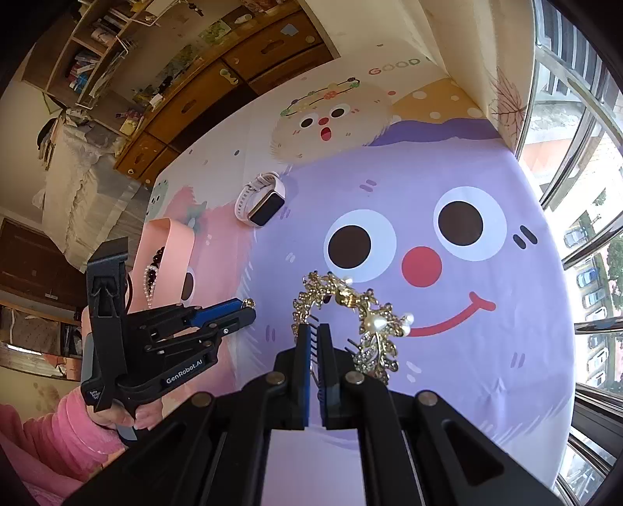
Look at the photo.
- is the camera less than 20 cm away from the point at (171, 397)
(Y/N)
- N
